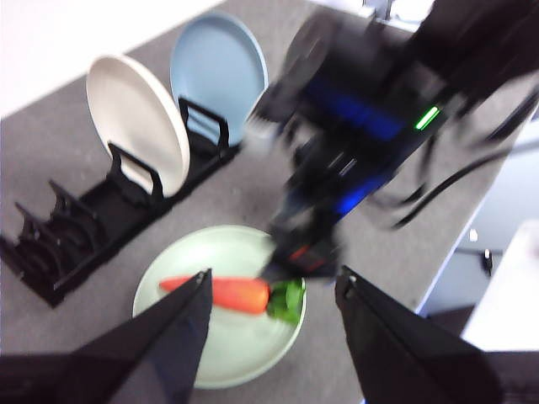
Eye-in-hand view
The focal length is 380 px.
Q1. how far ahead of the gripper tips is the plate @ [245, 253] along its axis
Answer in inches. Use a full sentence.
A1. Ignoring sideways offset, the plate @ [245, 253] is ahead of the fingertips along the gripper's axis by 13 in.

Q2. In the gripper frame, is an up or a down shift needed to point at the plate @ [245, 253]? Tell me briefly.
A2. The gripper should go down.

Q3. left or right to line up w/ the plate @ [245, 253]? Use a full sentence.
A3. For alignment with the plate @ [245, 253], the direction of travel is left.

